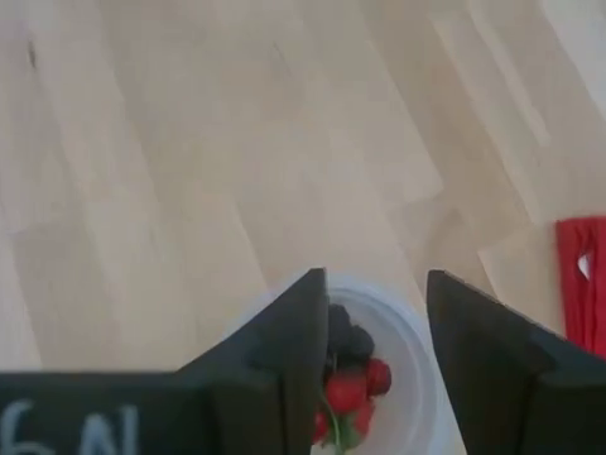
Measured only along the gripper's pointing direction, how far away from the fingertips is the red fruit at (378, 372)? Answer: The fingertips would draw level with the red fruit at (378, 372) after a forward move of 0.099 metres.
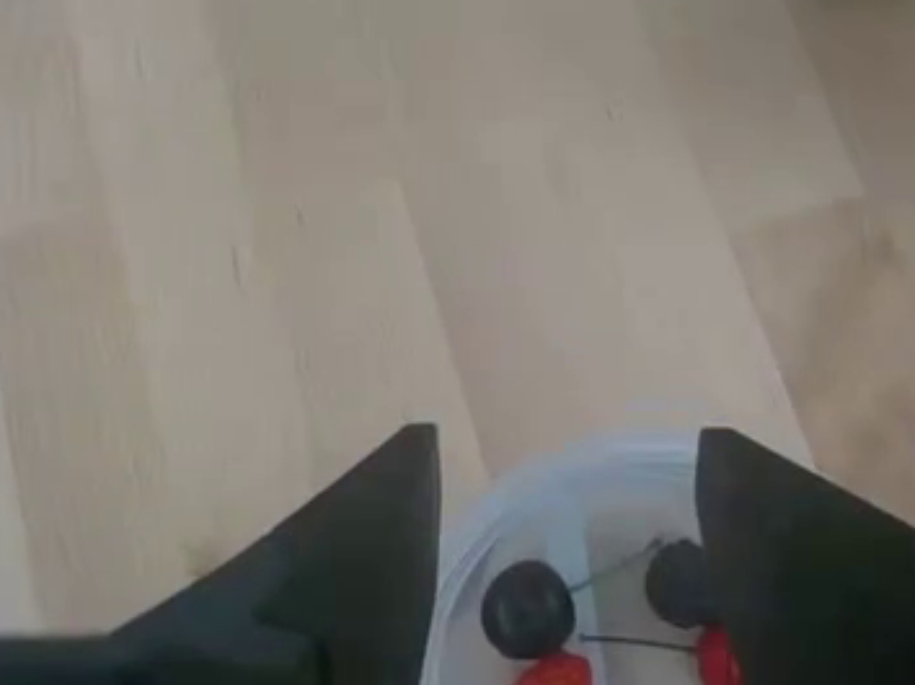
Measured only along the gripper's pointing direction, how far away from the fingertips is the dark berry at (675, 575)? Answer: The fingertips would draw level with the dark berry at (675, 575) after a forward move of 0.099 metres.
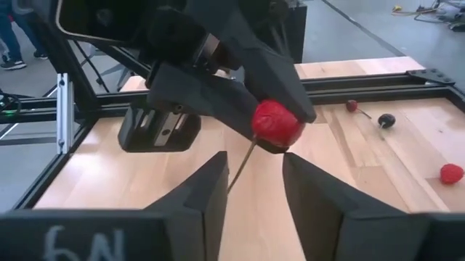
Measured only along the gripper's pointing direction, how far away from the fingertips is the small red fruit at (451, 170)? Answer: The fingertips would draw level with the small red fruit at (451, 170) after a forward move of 0.178 metres.
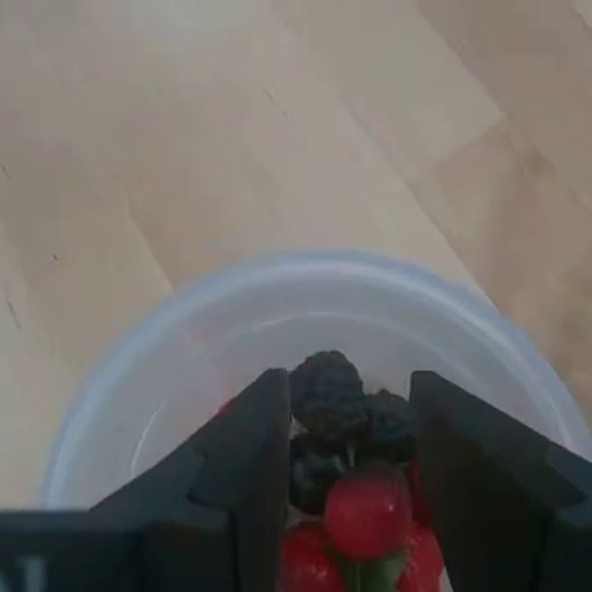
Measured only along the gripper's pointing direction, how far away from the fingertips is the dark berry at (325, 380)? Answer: The fingertips would draw level with the dark berry at (325, 380) after a forward move of 0.045 metres.
